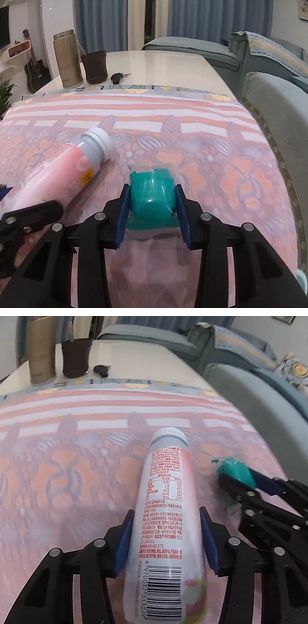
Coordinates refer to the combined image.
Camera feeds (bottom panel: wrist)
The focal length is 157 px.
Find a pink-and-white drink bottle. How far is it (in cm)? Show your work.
Pixel: (165, 508)
Opposite edges: (132, 527), (201, 528)
Span in the image = sqrt((201 - 132)^2 + (528 - 527)^2) = 69 px
Actual span ≈ 4.3 cm
Distance from the camera = focal length * actual span / span in the image = 157 * 4.3 / 69 = 9.8 cm
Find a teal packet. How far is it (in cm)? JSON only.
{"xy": [234, 470], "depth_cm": 16.1}
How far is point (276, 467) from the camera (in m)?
0.262
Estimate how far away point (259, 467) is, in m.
0.238
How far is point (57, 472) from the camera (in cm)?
13.8
